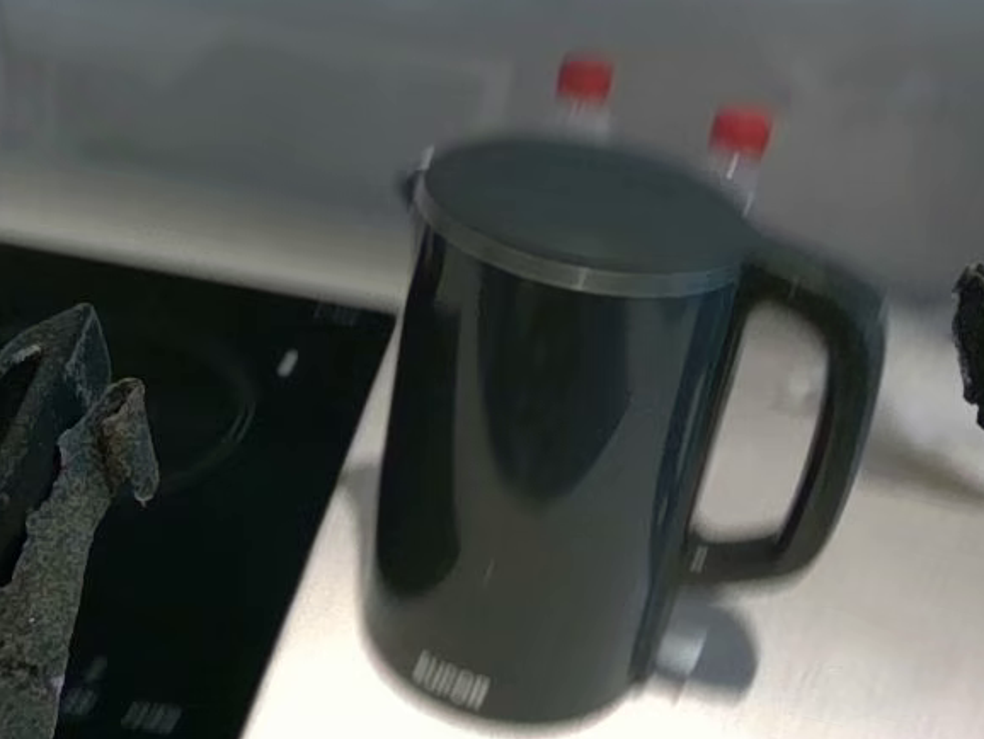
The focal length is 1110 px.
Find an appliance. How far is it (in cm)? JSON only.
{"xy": [601, 268], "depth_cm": 37.1}
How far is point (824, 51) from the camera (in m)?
0.730
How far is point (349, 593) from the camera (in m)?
0.533
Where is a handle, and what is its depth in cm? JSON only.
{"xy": [790, 281], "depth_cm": 39.4}
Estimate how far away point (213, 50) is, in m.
0.780
